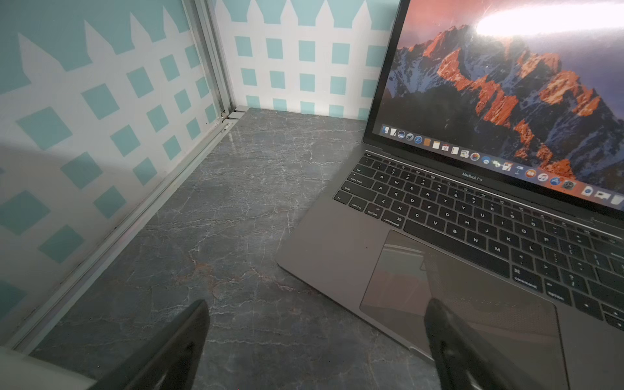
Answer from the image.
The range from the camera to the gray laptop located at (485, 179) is 27.2 cm.
